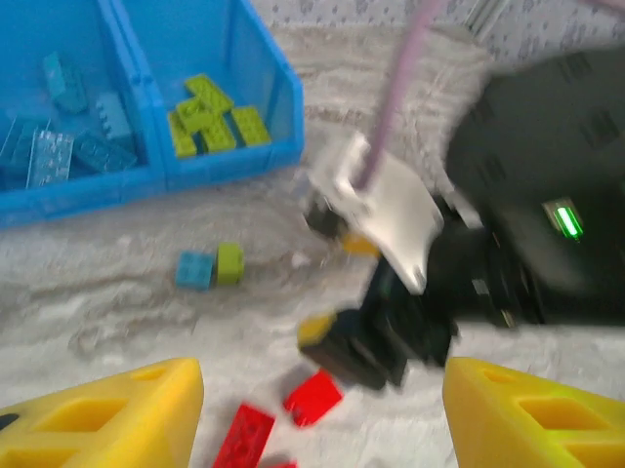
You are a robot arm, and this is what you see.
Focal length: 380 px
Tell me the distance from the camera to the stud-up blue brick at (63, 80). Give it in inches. It's 16.3 inches away.
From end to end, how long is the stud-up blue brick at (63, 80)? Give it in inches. My estimate is 2.8 inches.
